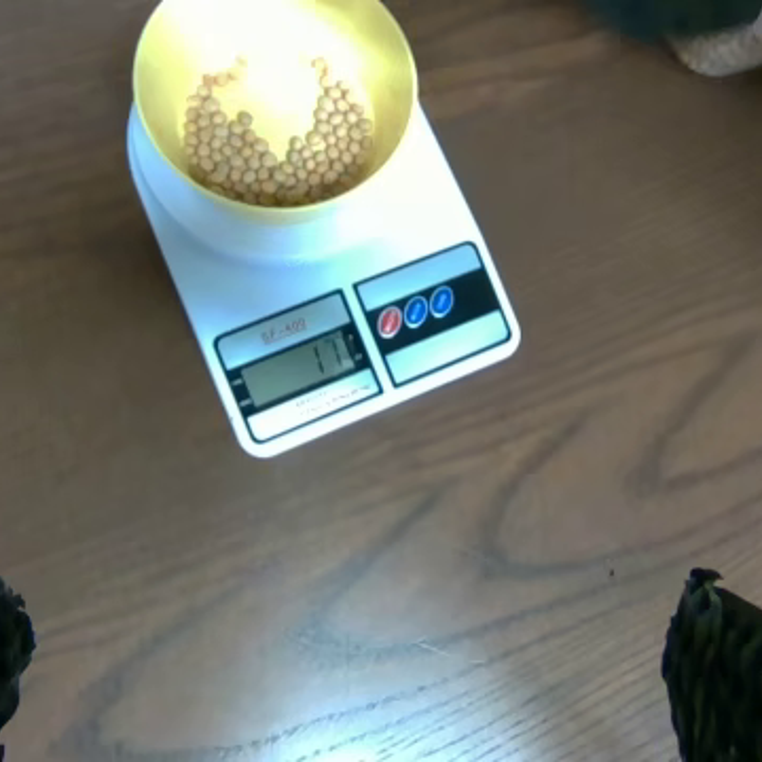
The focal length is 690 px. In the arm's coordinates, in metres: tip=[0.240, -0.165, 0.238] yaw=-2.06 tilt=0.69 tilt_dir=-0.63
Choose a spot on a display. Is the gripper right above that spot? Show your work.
Display: at (276, 377)
Going straight down, the gripper lands at: (292, 561)
Gap right in the picture: about -0.012 m
Gap up in the picture: about 0.086 m
Picture right, in the arm's axes = (cos(yaw), sin(yaw)) = (cos(-2.06), sin(-2.06)) = (-0.470, -0.883)
Picture up, in the arm's axes = (-sin(yaw), cos(yaw)) = (0.883, -0.470)
Move = gap right * picture right + gap up * picture up = -0.012 * (-0.470, -0.883) + 0.086 * (0.883, -0.470) = (0.082, -0.030) m
Target = tip + move = (0.240, -0.165) + (0.082, -0.030) = (0.322, -0.195) m
Length of the move = sqrt(0.082^2 + (-0.030)^2) = 0.087 m
Lined up (within 0.02 m)? 0.087 >= 0.02, so no
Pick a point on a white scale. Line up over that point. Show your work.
White scale: at (346, 305)
Going straight down, the gripper lands at: (292, 561)
Gap right in the picture: about 0.021 m
Gap up in the picture: about 0.122 m
Picture right, in the arm's axes = (cos(yaw), sin(yaw)) = (cos(-2.06), sin(-2.06)) = (-0.470, -0.883)
Picture up, in the arm's axes = (-sin(yaw), cos(yaw)) = (0.883, -0.470)
Move = gap right * picture right + gap up * picture up = 0.021 * (-0.470, -0.883) + 0.122 * (0.883, -0.470) = (0.098, -0.076) m
Target = tip + move = (0.240, -0.165) + (0.098, -0.076) = (0.338, -0.241) m
Length of the move = sqrt(0.098^2 + (-0.076)^2) = 0.124 m
Already lined up (within 0.02 m)? 0.124 >= 0.02, so no
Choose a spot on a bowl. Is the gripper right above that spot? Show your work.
Bowl: at (206, 34)
Going straight down, the gripper lands at: (292, 561)
Gap right in the picture: about -0.049 m
Gap up in the picture: about 0.235 m
Picture right, in the arm's axes = (cos(yaw), sin(yaw)) = (cos(-2.06), sin(-2.06)) = (-0.470, -0.883)
Picture up, in the arm's axes = (-sin(yaw), cos(yaw)) = (0.883, -0.470)
Move = gap right * picture right + gap up * picture up = -0.049 * (-0.470, -0.883) + 0.235 * (0.883, -0.470) = (0.231, -0.067) m
Target = tip + move = (0.240, -0.165) + (0.231, -0.067) = (0.471, -0.232) m
Length of the move = sqrt(0.231^2 + (-0.067)^2) = 0.241 m
Lined up (within 0.02 m)? 0.241 >= 0.02, so no
